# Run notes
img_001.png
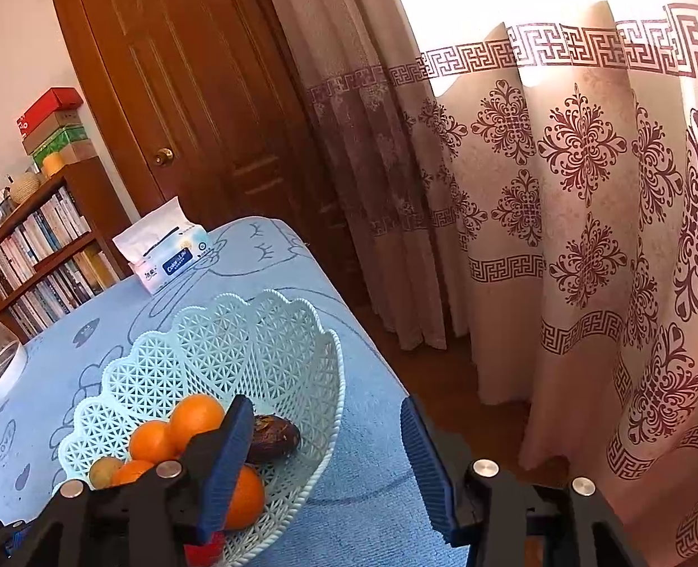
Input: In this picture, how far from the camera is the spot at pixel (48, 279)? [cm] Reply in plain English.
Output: Roughly 101.7 centimeters from the viewpoint.
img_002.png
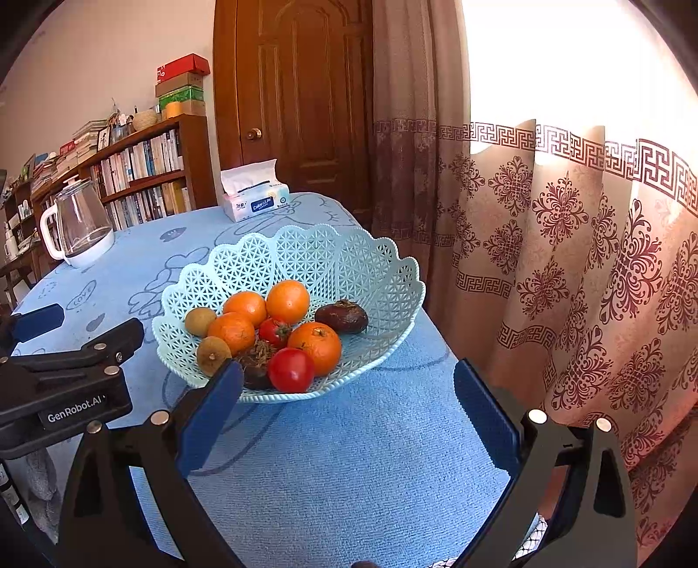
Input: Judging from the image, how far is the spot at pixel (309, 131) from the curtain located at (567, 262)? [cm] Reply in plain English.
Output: Around 119.1 centimeters, point to point.
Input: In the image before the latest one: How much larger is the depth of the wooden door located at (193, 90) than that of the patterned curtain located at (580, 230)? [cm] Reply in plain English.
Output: It's 67.4 centimeters farther away.
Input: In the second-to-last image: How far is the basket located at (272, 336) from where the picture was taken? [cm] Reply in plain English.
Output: It's about 23.7 centimeters away.
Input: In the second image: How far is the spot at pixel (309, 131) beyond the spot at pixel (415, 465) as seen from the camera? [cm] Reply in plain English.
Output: About 101.4 centimeters.
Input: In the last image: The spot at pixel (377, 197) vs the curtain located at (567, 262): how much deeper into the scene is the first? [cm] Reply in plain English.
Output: Close to 66.5 centimeters.
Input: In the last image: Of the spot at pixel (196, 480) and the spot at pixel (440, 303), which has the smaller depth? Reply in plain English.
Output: That would be the spot at pixel (196, 480).
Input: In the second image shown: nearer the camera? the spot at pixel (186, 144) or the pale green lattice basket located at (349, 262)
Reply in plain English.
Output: The pale green lattice basket located at (349, 262), by the look of it.
